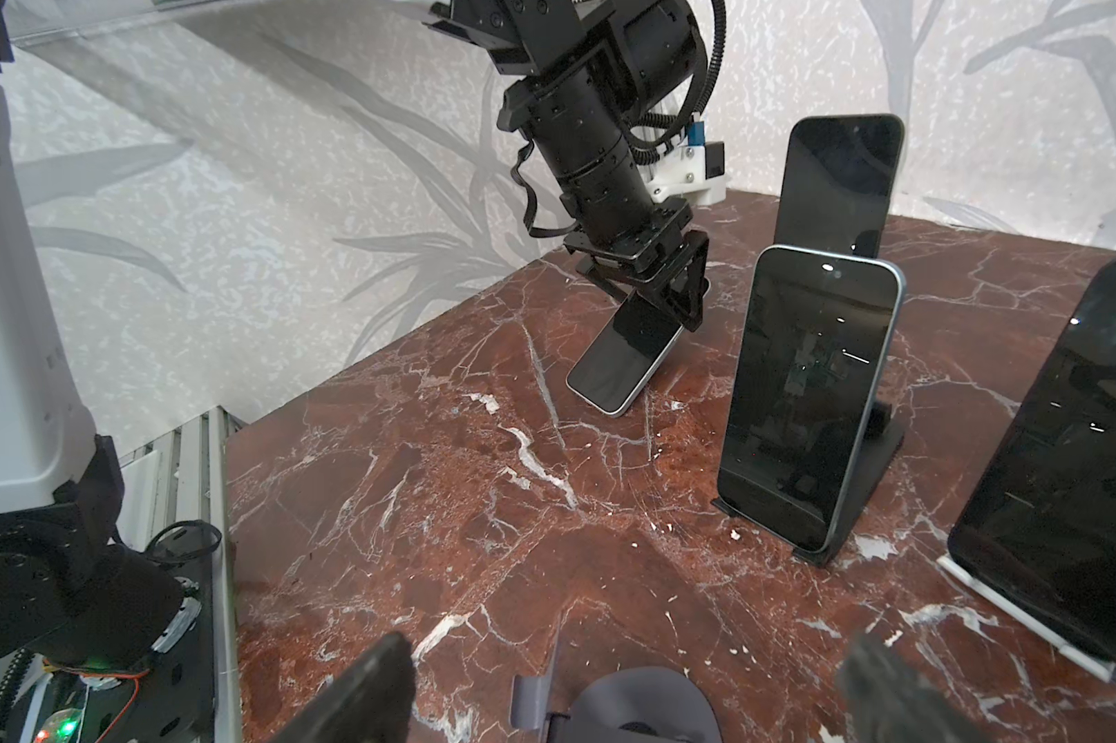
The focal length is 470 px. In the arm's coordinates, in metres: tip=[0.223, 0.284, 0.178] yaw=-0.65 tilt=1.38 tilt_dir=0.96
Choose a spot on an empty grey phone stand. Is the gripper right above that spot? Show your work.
Empty grey phone stand: pixel (643, 730)
Spot straight below the gripper: below the image
Gap right in the image ≈ -0.026 m
Gap up in the image ≈ 0.041 m
Image right, in the arm's axes = (cos(yaw), sin(yaw)) = (cos(-0.65), sin(-0.65)) = (0.796, -0.605)
Image up, in the arm's axes = (-sin(yaw), cos(yaw)) = (0.605, 0.796)
Move = gap right × image right + gap up × image up = -0.026 × (0.796, -0.605) + 0.041 × (0.605, 0.796) = (0.004, 0.048) m
New position = tip + move = (0.223, 0.284) + (0.004, 0.048) = (0.227, 0.332) m
Length of the move = √(0.004² + 0.048²) = 0.048 m
Lined up (within 0.02 m)? 0.048 ≥ 0.02, so no
